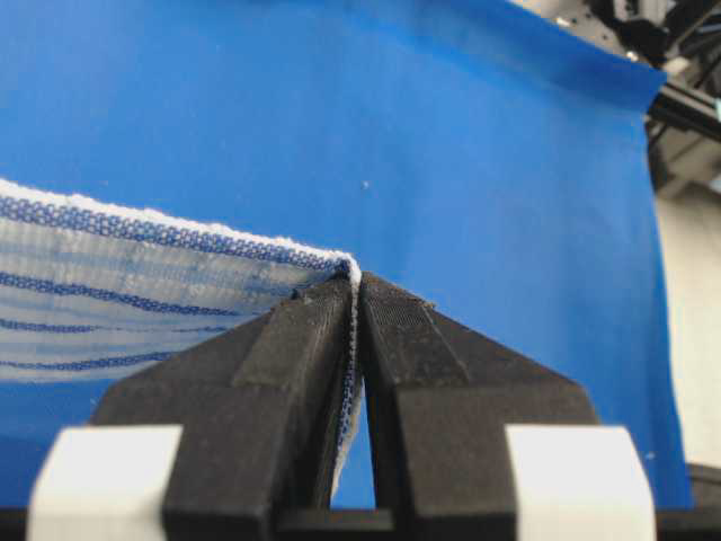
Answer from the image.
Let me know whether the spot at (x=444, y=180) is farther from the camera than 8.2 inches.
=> yep
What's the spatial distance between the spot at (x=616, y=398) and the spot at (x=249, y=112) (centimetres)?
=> ~23.5 centimetres
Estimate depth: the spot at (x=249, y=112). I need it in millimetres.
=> Roughly 346 millimetres.
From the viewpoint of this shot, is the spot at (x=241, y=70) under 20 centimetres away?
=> nope
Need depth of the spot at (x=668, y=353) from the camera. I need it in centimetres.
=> Looks like 39.6 centimetres.
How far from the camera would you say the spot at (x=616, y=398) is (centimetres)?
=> It's about 36.8 centimetres away.
